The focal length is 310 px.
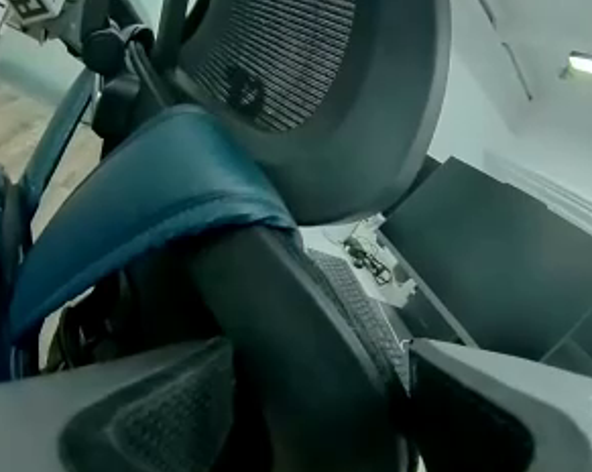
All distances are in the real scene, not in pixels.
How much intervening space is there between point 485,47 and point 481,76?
1.023ft

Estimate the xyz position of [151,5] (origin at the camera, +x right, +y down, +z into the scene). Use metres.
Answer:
(-1.107, -1.653, 1.788)

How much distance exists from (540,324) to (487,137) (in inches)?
138.78

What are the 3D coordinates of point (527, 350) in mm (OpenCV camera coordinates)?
(374, 202, 422)

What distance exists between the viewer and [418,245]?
71.9 cm

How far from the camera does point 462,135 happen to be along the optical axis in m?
3.025

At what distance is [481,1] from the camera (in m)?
2.201

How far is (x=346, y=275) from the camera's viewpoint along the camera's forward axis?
2.481 feet

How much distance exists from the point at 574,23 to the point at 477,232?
115.63 inches

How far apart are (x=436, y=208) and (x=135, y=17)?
0.725 metres

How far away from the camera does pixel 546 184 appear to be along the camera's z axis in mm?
2618

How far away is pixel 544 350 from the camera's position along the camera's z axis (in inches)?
15.82

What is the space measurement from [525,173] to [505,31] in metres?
1.590

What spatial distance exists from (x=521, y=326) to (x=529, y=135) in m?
3.656

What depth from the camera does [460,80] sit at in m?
2.641

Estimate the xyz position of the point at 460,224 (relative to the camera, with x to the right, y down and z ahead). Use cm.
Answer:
(37.5, -1.8, 64.7)

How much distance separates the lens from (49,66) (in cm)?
185.1

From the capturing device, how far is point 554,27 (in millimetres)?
1911
